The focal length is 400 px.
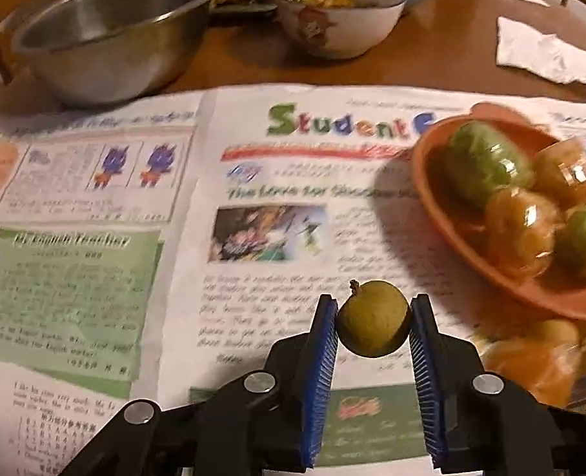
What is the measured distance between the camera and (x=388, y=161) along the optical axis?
0.229m

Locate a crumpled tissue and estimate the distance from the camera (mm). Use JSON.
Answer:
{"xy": [553, 57], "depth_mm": 353}

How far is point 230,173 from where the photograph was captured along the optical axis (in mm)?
225

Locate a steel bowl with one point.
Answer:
(114,28)

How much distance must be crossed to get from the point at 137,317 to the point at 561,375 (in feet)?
0.575

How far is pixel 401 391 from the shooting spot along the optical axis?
0.149m

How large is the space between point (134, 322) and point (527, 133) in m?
0.252

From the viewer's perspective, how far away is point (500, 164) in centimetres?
17.9

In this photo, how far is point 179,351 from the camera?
0.529ft

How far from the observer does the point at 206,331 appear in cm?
16.7

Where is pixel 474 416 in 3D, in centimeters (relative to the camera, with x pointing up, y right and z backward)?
(-3.7, 3.5, -6.8)

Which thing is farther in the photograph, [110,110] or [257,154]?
[110,110]

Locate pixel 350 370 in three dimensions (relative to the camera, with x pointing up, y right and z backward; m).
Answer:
(-0.055, 0.022, -0.156)

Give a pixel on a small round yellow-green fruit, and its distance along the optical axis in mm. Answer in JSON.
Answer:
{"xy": [375, 328], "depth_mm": 109}

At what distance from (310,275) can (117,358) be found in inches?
3.85

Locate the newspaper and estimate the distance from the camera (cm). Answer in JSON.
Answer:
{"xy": [114, 254], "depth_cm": 19.3}

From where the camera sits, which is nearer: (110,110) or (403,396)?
(403,396)

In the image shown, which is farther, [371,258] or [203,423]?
[371,258]

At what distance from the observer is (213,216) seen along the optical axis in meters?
0.206

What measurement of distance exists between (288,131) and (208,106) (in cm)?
6.5

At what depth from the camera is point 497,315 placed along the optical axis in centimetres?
16.7
